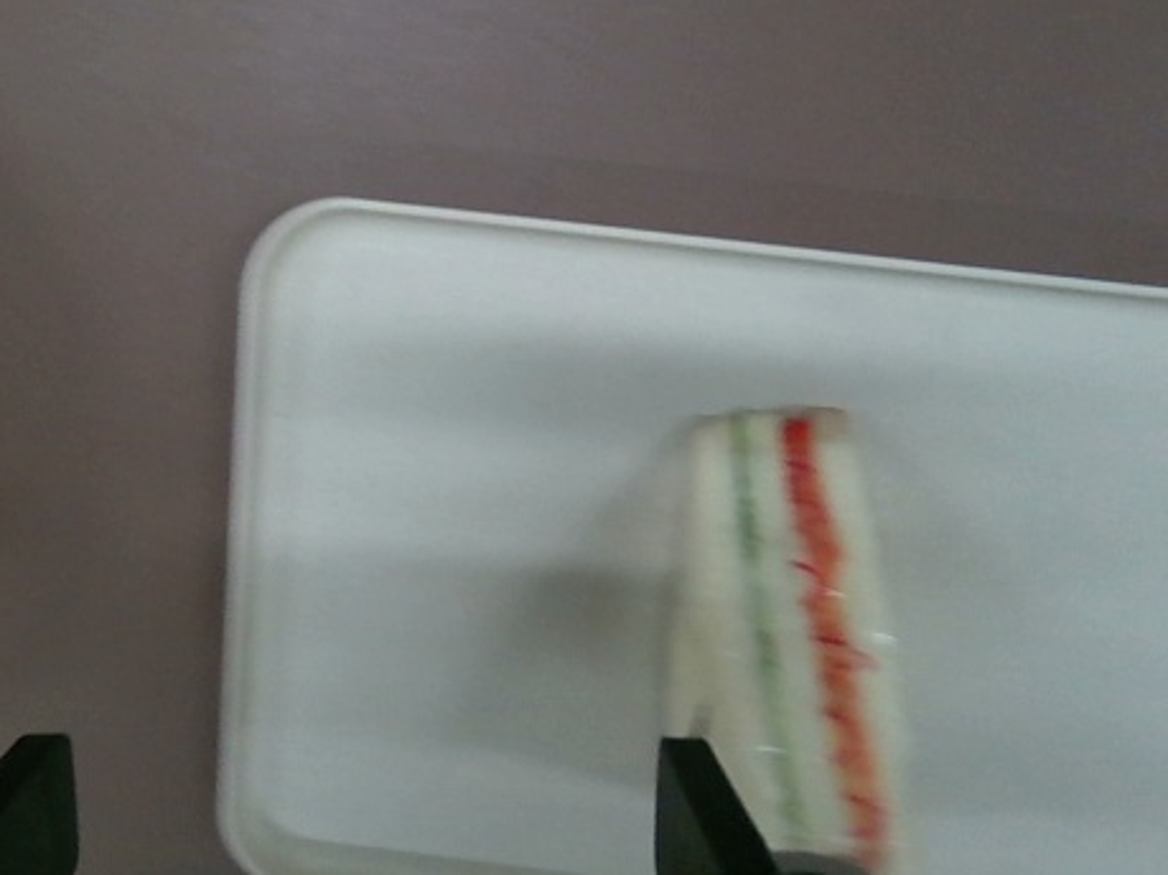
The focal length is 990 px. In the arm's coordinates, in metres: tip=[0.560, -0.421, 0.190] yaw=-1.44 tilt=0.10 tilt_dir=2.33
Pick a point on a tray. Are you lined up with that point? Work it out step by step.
Tray: pixel (464, 471)
Spot straight below the gripper: (454, 462)
Error right in the picture ≈ 0.003 m
Error up in the picture ≈ -0.003 m
Picture right, in the arm's axes = (cos(yaw), sin(yaw)) = (cos(-1.44), sin(-1.44)) = (0.130, -0.991)
Picture up, in the arm's axes = (-sin(yaw), cos(yaw)) = (0.991, 0.130)
Move = error right · picture right + error up · picture up = 0.003 · (0.130, -0.991) + (-0.003) · (0.991, 0.130) = (-0.003, -0.003) m
Target = tip + move = (0.560, -0.421) + (-0.003, -0.003) = (0.557, -0.424) m
Length of the move = √((-0.003)² + (-0.003)²) = 0.004 m
Lined up (within 0.02 m)? 0.004 < 0.02, so yes
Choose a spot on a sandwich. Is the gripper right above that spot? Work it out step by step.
Sandwich: pixel (797, 626)
Spot straight below the gripper: (454, 462)
Error right in the picture ≈ 0.101 m
Error up in the picture ≈ -0.028 m
Picture right, in the arm's axes = (cos(yaw), sin(yaw)) = (cos(-1.44), sin(-1.44)) = (0.130, -0.991)
Picture up, in the arm's axes = (-sin(yaw), cos(yaw)) = (0.991, 0.130)
Move = error right · picture right + error up · picture up = 0.101 · (0.130, -0.991) + (-0.028) · (0.991, 0.130) = (-0.015, -0.104) m
Target = tip + move = (0.560, -0.421) + (-0.015, -0.104) = (0.545, -0.525) m
Length of the move = √((-0.015)² + (-0.104)²) = 0.105 m
Lined up (within 0.02 m)? 0.105 ≥ 0.02, so no
